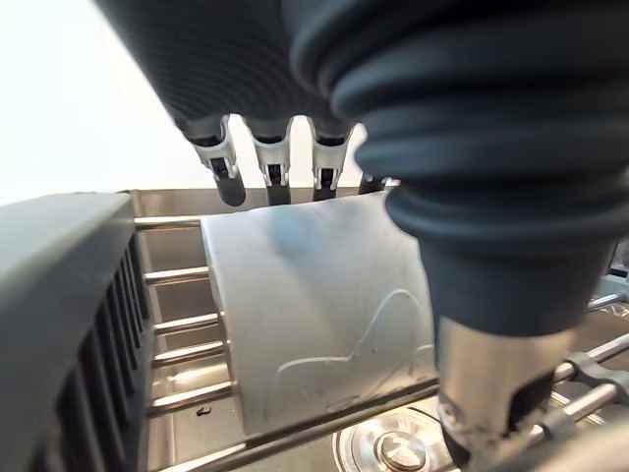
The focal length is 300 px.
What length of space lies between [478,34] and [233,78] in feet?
0.168

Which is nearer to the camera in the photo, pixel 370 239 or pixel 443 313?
pixel 443 313

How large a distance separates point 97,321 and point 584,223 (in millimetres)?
102

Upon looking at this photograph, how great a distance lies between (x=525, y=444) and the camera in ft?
0.227

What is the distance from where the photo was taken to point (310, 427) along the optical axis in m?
0.092

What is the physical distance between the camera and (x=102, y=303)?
0.256 ft

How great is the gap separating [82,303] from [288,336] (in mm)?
51

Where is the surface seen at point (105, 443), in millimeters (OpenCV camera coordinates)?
(-49, 44, 66)

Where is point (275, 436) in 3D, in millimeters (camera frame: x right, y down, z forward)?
(-15, 58, 90)

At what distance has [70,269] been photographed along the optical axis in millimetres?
63

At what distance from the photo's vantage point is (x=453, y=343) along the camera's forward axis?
0.063 meters

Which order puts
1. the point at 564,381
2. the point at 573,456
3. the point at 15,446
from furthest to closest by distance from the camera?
the point at 564,381
the point at 573,456
the point at 15,446

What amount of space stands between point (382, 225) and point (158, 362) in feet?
0.413

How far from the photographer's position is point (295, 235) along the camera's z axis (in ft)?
0.323

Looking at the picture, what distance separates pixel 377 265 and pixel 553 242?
5.8cm

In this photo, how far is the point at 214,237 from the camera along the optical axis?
92mm

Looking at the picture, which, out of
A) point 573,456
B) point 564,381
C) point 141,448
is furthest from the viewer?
point 564,381

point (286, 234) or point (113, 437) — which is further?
point (286, 234)

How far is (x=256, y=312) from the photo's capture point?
0.290 feet

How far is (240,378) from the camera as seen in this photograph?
0.272 ft

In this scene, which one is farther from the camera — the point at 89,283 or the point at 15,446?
the point at 89,283

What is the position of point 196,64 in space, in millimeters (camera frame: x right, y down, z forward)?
(-29, -40, 66)

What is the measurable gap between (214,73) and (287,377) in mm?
82
